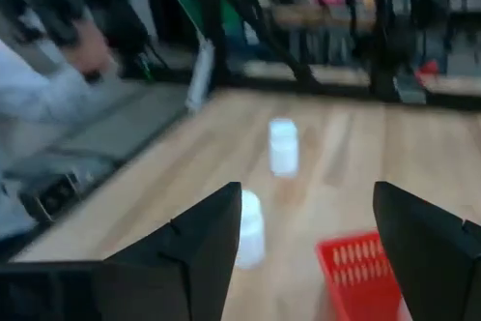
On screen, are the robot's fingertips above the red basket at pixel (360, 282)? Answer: Yes
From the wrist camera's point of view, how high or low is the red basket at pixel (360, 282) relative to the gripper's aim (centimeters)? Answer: Down: 17.1 centimetres
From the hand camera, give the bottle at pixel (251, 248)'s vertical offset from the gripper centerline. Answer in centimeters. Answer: Down: 14.7 centimetres
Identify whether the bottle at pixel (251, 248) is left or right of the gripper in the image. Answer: Left
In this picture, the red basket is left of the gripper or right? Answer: Right
